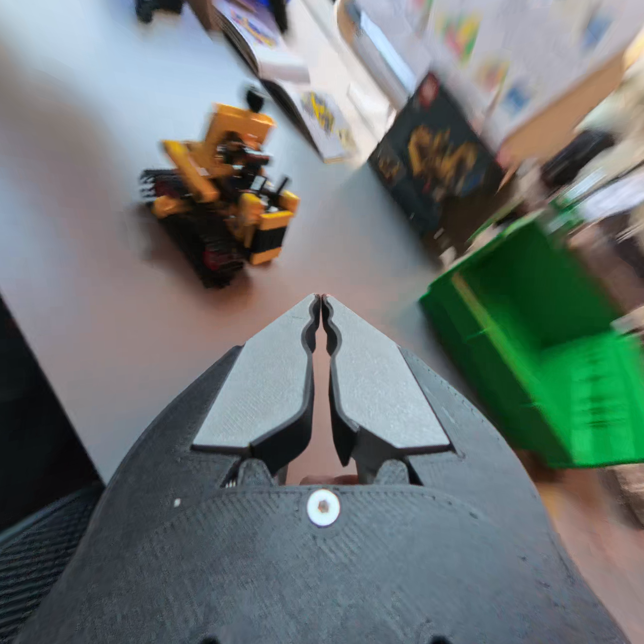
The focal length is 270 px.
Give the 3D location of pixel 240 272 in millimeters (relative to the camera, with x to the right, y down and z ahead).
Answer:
(-55, -33, 182)

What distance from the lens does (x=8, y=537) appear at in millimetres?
115

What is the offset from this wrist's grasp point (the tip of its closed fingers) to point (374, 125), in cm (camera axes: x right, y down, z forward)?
(9.0, -32.1, 30.8)

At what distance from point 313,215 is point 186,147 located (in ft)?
0.416

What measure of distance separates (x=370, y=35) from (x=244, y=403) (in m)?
0.523

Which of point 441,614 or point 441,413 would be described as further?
point 441,413

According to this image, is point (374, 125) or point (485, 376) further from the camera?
point (374, 125)

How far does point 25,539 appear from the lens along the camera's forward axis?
0.117 m

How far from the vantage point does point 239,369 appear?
0.086m

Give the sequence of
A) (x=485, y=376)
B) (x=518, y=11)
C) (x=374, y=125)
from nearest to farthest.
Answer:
(x=485, y=376), (x=518, y=11), (x=374, y=125)

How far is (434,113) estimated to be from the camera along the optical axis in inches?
12.00

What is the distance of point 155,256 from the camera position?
153 millimetres

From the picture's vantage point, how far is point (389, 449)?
0.211ft

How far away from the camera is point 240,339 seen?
0.161 m

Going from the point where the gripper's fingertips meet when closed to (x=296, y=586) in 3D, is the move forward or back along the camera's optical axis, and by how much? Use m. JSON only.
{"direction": "back", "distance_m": 0.112}

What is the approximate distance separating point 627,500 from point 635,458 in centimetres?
15.6

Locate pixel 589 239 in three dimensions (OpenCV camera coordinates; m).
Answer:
(1.684, -0.516, 1.699)

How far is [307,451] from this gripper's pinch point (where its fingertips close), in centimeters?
8.9

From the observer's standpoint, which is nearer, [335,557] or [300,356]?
[335,557]

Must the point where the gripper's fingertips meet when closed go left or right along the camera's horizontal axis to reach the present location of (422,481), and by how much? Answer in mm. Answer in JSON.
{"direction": "right", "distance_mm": 22}

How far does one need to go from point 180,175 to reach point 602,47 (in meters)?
0.502

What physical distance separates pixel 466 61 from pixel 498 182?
20.5cm

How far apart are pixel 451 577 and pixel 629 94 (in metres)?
4.611

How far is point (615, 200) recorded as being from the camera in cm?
180.4

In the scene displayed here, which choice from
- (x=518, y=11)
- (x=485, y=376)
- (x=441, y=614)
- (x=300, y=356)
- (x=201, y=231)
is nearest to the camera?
(x=441, y=614)

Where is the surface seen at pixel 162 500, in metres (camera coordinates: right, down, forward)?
(-0.032, 0.036, 0.054)

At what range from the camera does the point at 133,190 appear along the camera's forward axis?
0.163 m
